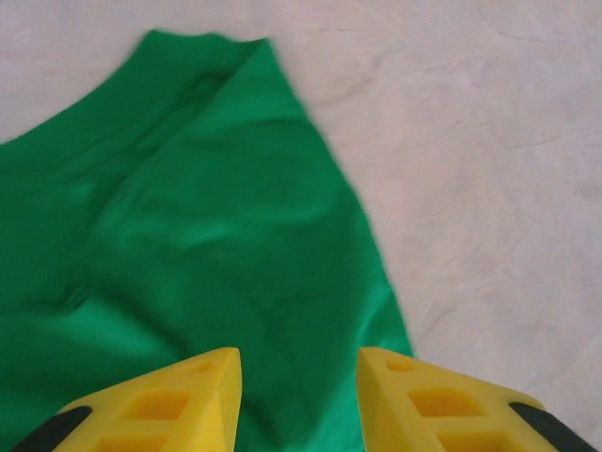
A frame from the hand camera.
Query: Find the depth of the spot at column 315, row 129. Answer in cm. Answer in a sentence.
Result: It's 18.3 centimetres away.
Query: Can you tell me which is farther away, the spot at column 325, row 230 or the spot at column 70, row 176? Tell me briefly.
Result: The spot at column 325, row 230, I'd say.
Query: The spot at column 209, row 204 is how far from the camera? Answer in cm. Answer in a sentence.
Result: It's 16.6 centimetres away.
Query: I wonder if the spot at column 89, row 415 is further away from the camera than the spot at column 134, row 45.
Result: no
Query: What's the depth of the spot at column 155, row 157 in this frame? Answer in cm. Answer in a sentence.
Result: It's 16.0 centimetres away.
Query: How far does the spot at column 89, row 415 sit from the spot at column 134, row 45? Answer in cm. Tell me briefly.
Result: Straight line: 15.3 centimetres.
Query: What is the direct line distance between the spot at column 155, row 157 and the spot at column 315, row 129? Answer in cm. Tell me briefly.
Result: approx 7.7 centimetres
